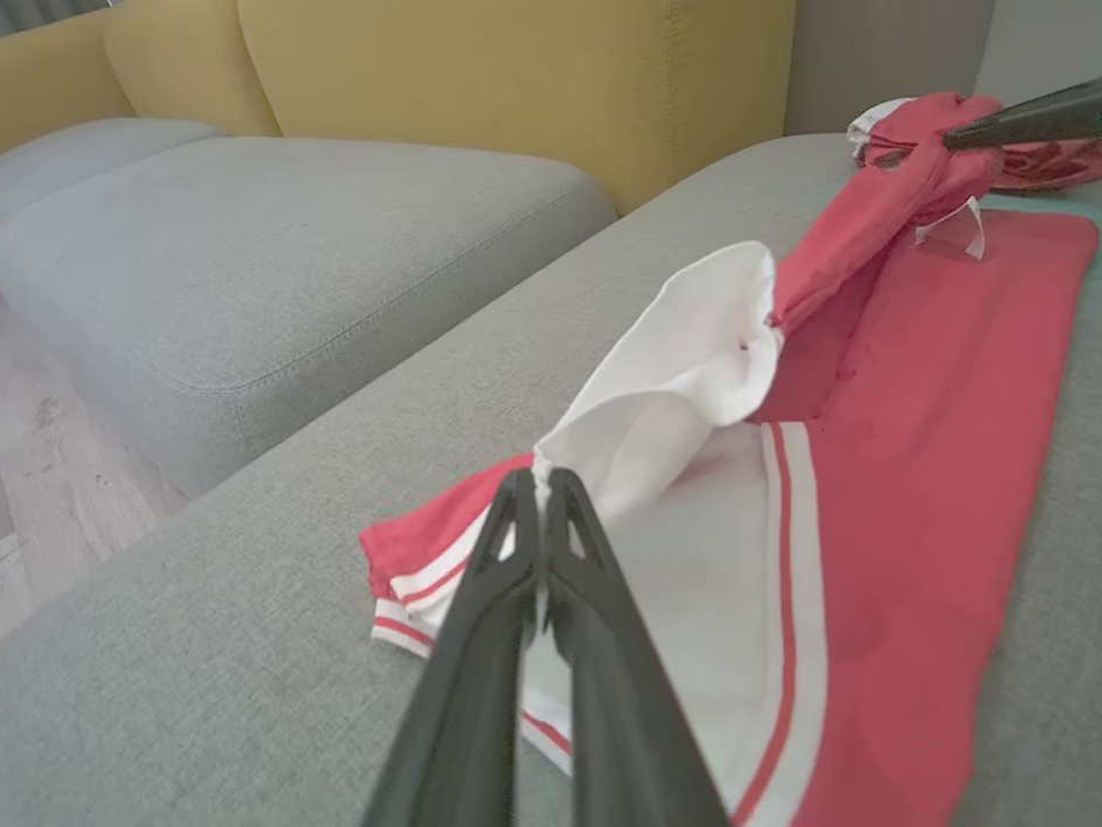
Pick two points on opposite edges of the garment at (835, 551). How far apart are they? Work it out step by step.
Real size: about 14.4 cm
Opposite edges: (640, 317), (973, 717)
Size in the image = sqrt((973 - 640)^2 + (717 - 317)^2) = 520 px
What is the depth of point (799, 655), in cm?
16.2
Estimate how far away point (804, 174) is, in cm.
47.3
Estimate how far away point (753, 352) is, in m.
0.159
